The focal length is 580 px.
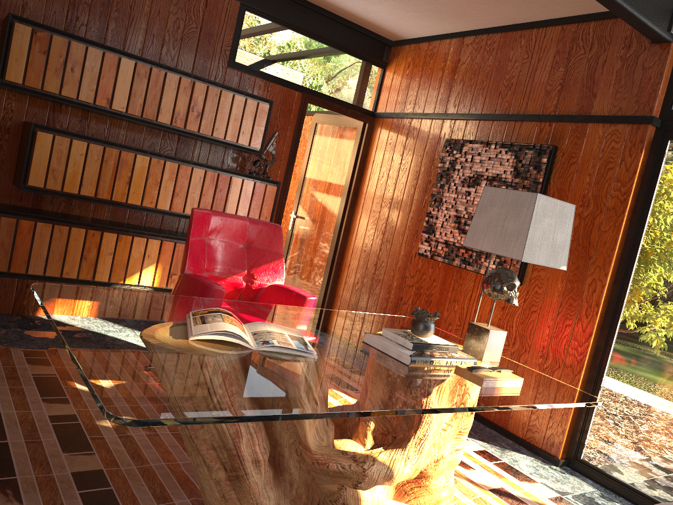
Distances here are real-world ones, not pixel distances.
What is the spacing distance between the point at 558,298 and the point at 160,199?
2.54m

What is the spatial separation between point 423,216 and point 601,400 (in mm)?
2294

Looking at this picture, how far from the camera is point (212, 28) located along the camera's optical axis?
13.3 ft

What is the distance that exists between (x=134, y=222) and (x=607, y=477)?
130 inches

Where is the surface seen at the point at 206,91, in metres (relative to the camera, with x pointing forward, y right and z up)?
(3.82, -0.86, 1.05)

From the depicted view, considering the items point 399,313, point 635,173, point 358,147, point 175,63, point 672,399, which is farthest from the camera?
point 358,147

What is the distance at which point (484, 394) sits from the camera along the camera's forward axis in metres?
1.97

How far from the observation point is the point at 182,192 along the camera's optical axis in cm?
384

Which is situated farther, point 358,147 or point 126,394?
point 358,147

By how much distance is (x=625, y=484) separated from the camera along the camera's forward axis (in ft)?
9.95

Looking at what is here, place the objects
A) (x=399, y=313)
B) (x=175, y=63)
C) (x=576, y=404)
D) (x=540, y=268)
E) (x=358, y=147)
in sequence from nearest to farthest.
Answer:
(x=576, y=404)
(x=540, y=268)
(x=175, y=63)
(x=399, y=313)
(x=358, y=147)

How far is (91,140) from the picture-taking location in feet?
11.5

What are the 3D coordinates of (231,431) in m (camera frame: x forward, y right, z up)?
(1.79, -0.32, -0.55)

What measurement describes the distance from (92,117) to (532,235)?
113 inches

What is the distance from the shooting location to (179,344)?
5.72ft

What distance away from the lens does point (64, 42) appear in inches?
129

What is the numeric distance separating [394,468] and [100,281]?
7.63 ft

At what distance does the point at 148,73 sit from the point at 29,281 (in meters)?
1.52

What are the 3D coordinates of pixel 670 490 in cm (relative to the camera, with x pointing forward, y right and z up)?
(286, 164, -117)

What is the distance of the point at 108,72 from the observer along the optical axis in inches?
136

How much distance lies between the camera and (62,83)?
11.0 ft

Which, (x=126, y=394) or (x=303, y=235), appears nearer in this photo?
(x=126, y=394)

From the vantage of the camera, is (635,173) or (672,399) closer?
(672,399)
